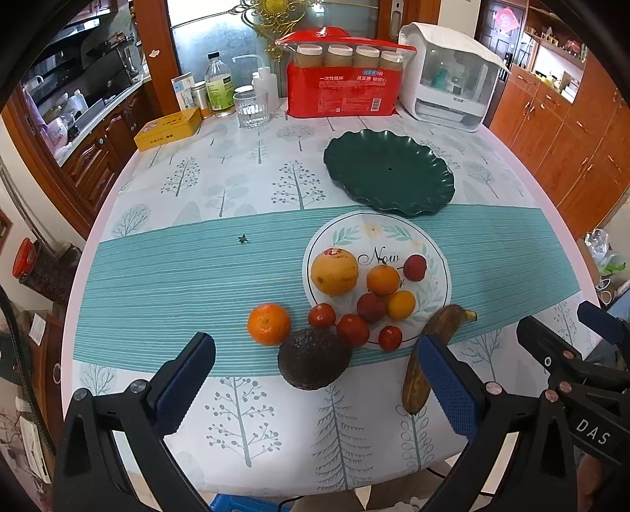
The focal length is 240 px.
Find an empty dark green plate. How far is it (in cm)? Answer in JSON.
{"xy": [388, 177], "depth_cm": 39.3}
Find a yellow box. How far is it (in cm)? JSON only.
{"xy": [167, 128], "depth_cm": 46.5}
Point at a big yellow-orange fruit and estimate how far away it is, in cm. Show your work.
Position in the image: (335, 271)
Edge pixels: (326, 294), (342, 249)
Apparent size = sqrt((342 - 326)^2 + (294 - 249)^2) = 48 px
Physical size ≈ 5.3 cm
Depth = focal length * physical size / apparent size = 240 * 5.3 / 48 = 26.5 cm
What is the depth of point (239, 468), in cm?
18.5
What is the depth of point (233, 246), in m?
0.327
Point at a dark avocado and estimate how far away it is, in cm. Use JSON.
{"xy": [314, 363], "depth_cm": 19.7}
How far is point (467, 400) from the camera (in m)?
0.061
